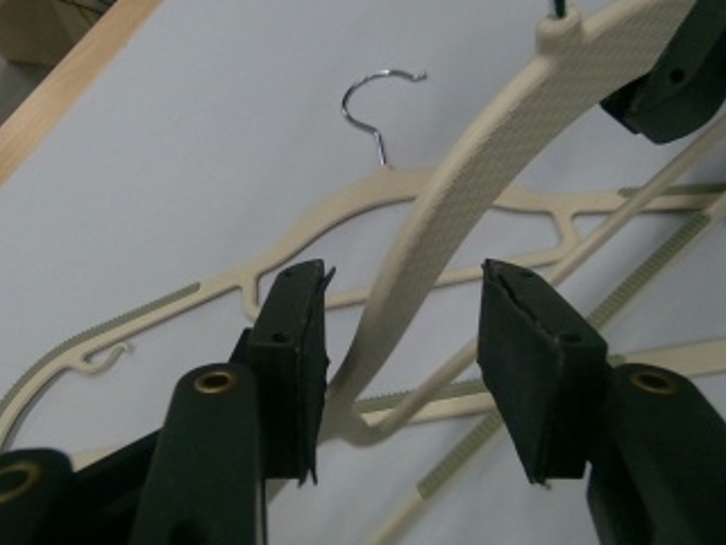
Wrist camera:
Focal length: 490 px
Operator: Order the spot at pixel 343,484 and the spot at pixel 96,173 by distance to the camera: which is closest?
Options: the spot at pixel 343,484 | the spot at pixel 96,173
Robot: the spot at pixel 343,484
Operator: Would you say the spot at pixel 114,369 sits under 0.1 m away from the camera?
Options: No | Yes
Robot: No
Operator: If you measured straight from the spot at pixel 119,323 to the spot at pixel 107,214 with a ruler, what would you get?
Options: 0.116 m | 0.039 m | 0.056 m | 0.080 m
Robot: 0.080 m
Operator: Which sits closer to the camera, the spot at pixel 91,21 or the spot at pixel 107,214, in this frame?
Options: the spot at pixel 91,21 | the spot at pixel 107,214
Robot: the spot at pixel 107,214
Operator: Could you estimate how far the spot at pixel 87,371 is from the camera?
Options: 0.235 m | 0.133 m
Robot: 0.235 m
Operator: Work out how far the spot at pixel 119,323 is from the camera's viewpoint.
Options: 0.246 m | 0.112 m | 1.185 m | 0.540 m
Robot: 0.246 m
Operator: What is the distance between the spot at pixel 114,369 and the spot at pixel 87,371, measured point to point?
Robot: 0.014 m
